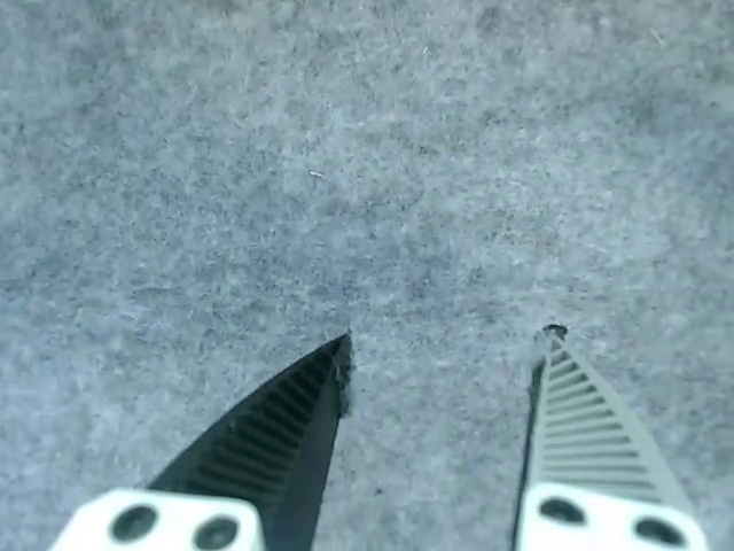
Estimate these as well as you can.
Looking through the camera, the carpet near (344, 148) is about 14 cm away.
The vector from the carpet near (344, 148) to the surface at (189, 69) has a length of 5 cm.
The camera sees the surface at (251, 38) at a depth of 14 cm.
Straight-line distance, the surface at (251, 38) to the surface at (111, 450): 12 cm.
Between the surface at (247, 264) and the surface at (209, 23), the distance is 7 cm.
Between the surface at (343, 191) and the surface at (342, 323), the distance is 4 cm.
In camera coordinates, the surface at (111, 450) has a depth of 15 cm.
